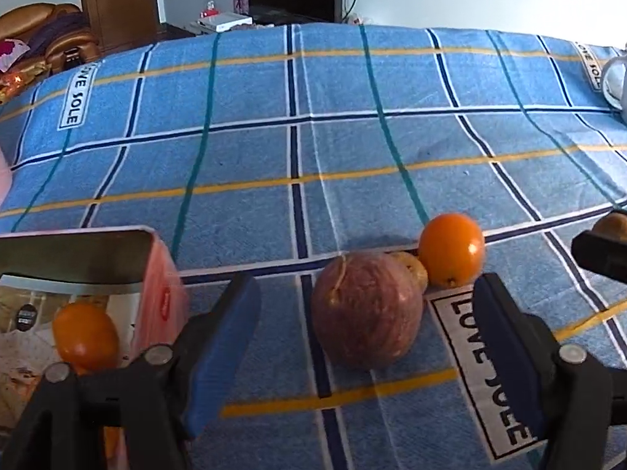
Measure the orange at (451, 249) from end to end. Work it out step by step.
Real span ≈ 3.9 cm
Endpoints: (451, 213), (451, 287)
Span in pixels = 287 - 213 = 74 px
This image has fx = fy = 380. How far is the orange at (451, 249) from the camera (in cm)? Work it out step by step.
Distance from the camera = focal length × real span / span in pixels = 380 × 3.9 / 74 = 20.0 cm
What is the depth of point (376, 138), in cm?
31.0
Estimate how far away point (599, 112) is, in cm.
39.1
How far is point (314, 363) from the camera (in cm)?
15.4
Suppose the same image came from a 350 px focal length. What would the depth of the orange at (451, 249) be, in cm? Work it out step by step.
Distance from the camera = focal length × real span / span in pixels = 350 × 3.9 / 74 = 18.4 cm
